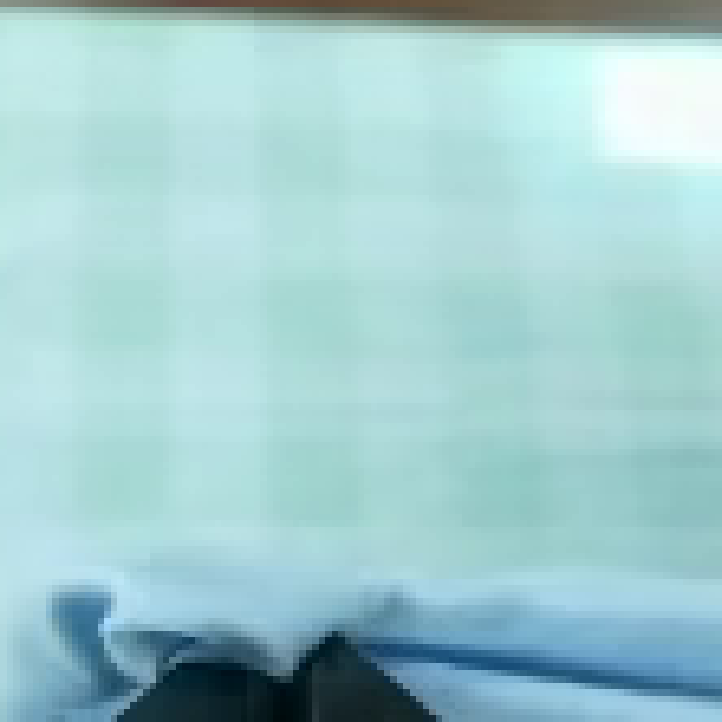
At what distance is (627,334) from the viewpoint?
67.8cm

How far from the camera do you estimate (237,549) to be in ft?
2.00

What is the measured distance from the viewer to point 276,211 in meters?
0.68

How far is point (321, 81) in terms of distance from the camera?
2.352 ft

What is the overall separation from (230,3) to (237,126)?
69 mm

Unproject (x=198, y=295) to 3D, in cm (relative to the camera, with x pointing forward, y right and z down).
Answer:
(66.0, -6.9, -2.7)

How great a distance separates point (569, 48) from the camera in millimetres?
742

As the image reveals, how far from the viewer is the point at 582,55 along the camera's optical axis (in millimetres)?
741

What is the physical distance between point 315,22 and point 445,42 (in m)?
0.06

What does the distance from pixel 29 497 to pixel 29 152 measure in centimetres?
16.1

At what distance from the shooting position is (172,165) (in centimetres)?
68.7

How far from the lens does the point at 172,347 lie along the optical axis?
64.8cm

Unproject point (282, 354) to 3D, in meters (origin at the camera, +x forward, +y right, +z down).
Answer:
(0.654, -0.033, -0.003)

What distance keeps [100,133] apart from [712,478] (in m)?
0.30

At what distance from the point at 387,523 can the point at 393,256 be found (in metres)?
0.12

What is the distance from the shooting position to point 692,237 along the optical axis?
2.312ft

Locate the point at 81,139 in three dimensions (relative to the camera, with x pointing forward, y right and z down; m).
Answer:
(0.686, -0.122, -0.097)

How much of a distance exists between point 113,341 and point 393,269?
0.409 feet
